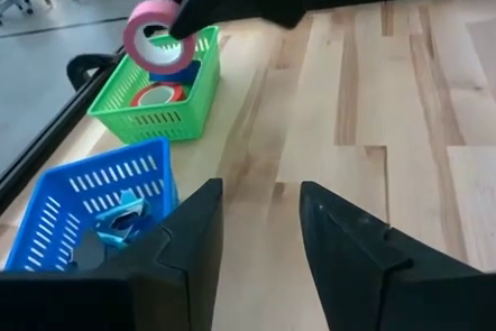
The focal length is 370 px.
Operator: How far forward along the gripper's pointing direction does the blue basket at pixel (80, 186) sit relative to the gripper's fingertips?
Robot: 17.7 cm from the fingertips.
Operator: how far is the red tape roll at pixel (162, 93) away from the gripper tips
Robot: 32.4 cm.
Operator: How far left or right should I steer the arm to line up with the blue basket at pixel (80, 186)?
Robot: Roughly 13.7 cm left.
